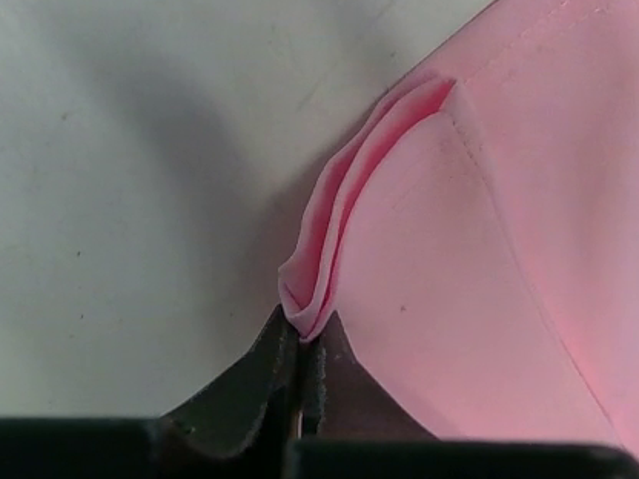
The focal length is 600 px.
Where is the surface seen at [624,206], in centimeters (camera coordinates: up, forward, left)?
(1.0, 18.6, -9.6)

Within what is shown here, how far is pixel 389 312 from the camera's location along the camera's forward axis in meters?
0.180

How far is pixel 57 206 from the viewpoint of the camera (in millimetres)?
139

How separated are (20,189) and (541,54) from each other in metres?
0.130

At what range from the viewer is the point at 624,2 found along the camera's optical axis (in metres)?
0.151

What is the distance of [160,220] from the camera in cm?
14.9

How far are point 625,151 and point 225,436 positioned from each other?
15.3cm

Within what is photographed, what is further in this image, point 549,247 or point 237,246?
point 549,247

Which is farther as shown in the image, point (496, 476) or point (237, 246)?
point (237, 246)

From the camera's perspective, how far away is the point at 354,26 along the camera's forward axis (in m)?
0.137

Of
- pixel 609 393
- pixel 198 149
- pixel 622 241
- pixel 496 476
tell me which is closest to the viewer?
pixel 496 476

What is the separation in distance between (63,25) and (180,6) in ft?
0.076

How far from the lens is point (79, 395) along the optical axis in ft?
0.558

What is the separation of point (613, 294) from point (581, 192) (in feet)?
0.163

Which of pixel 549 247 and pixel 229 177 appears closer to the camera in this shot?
pixel 229 177

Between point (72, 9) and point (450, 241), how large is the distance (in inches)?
4.39

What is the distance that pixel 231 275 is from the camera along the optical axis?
16.4 centimetres

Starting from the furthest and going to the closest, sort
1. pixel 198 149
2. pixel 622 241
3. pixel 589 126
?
pixel 622 241 → pixel 589 126 → pixel 198 149

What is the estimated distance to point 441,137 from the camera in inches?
6.12

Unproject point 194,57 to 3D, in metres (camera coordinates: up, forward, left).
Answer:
(0.039, 0.131, 0.027)

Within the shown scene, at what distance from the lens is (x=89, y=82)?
127 millimetres

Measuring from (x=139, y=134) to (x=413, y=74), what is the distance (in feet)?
0.218

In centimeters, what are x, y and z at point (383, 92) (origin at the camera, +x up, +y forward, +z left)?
(3.6, 14.8, -1.6)
